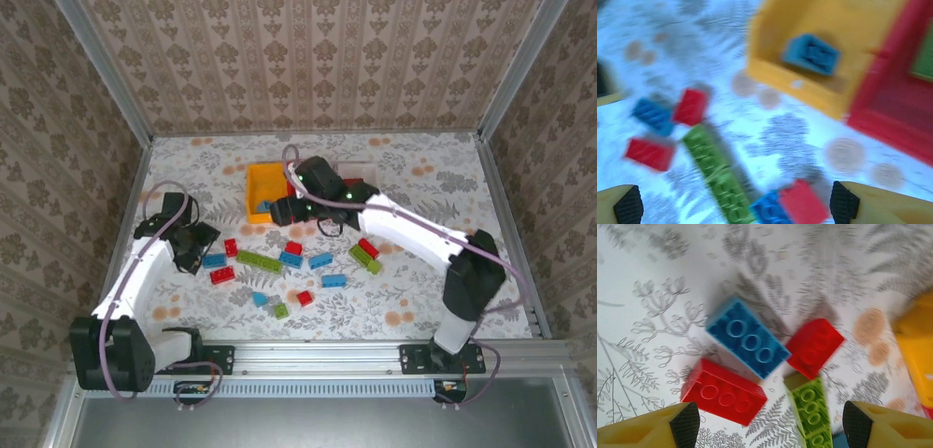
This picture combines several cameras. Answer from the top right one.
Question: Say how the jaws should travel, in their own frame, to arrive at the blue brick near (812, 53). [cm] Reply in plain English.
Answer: Measured from the fingertips in the gripper frame, the blue brick near (812, 53) lies 8.7 centimetres right, 0.2 centimetres up and 20.1 centimetres forward.

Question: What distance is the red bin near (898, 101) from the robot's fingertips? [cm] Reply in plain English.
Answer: Distance from the fingertips to the red bin near (898, 101): 23.4 centimetres.

